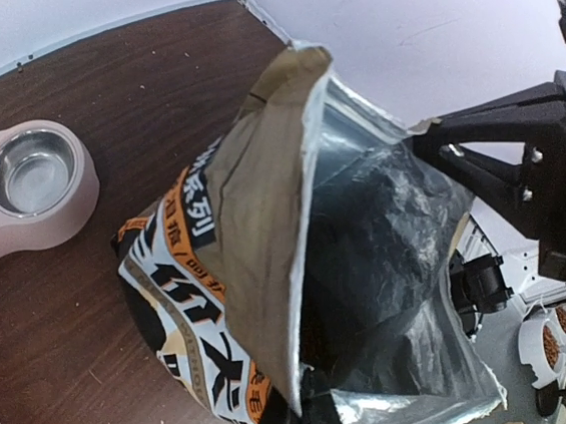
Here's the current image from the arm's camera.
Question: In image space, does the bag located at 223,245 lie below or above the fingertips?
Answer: above

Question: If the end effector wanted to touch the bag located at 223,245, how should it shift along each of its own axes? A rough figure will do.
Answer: left: 1 in, then up: 1 in, then forward: 2 in

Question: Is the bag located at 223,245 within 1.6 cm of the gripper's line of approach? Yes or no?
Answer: no

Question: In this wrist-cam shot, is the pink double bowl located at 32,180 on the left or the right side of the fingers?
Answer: left

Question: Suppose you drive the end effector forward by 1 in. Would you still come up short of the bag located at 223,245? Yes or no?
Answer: yes

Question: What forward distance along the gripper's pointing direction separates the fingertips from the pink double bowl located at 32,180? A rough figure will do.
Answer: roughly 10 in

